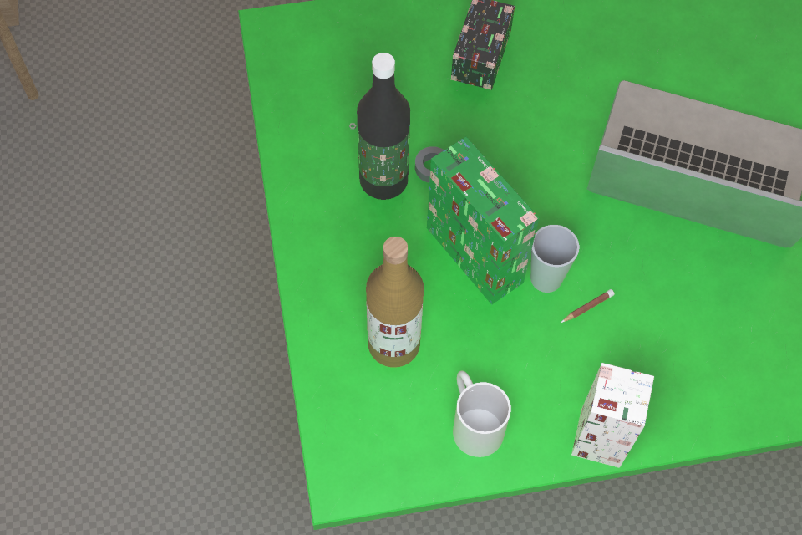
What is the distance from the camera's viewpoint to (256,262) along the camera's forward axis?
2.77m

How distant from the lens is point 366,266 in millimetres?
1768

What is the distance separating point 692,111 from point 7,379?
161.7cm

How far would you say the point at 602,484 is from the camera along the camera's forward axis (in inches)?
100.09

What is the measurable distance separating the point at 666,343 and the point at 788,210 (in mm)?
257

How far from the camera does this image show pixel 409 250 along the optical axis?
1.78 meters

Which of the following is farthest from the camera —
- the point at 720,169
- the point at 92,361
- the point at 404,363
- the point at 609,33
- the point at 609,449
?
the point at 92,361

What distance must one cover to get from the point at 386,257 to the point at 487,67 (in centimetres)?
53.9

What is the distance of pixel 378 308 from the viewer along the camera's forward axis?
153.0 cm

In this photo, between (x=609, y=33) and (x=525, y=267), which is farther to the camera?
(x=609, y=33)

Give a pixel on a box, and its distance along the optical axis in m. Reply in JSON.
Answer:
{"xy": [612, 415], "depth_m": 1.478}

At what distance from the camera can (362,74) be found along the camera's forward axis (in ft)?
6.31

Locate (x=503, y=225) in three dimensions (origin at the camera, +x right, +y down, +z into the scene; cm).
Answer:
(13.6, -5.6, 157.2)

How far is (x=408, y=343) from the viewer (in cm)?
163.1

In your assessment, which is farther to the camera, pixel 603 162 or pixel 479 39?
pixel 479 39

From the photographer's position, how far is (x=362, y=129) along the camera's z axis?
166.8cm

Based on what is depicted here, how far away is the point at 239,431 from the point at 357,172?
946 millimetres

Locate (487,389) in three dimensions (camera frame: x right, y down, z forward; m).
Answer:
(0.117, 0.165, 1.594)
